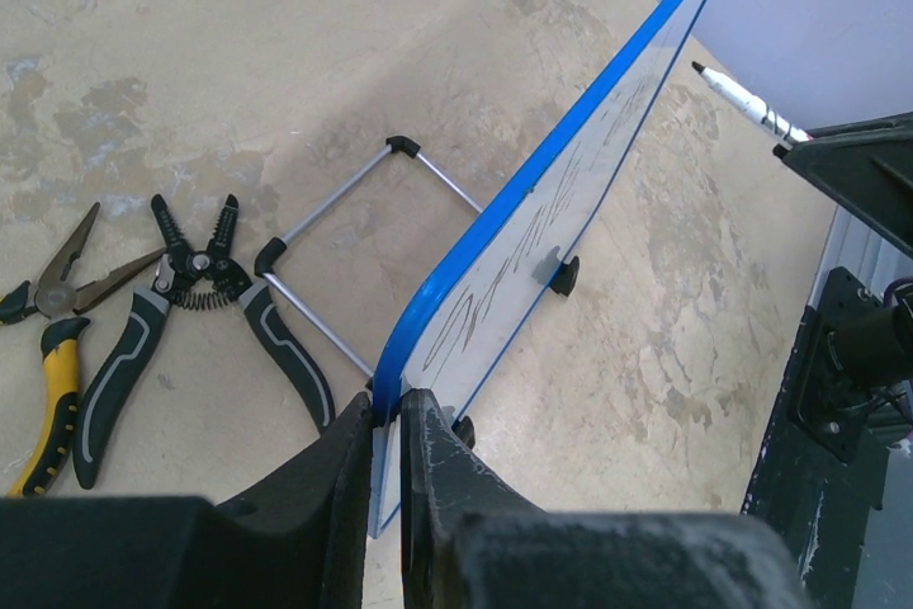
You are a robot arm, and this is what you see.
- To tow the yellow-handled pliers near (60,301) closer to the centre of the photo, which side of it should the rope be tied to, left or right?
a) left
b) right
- b
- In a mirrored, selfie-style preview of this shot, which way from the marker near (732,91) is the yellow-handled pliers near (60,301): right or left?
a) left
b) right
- b
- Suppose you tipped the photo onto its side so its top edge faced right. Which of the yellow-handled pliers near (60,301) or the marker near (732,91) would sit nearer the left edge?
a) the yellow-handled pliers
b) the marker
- a
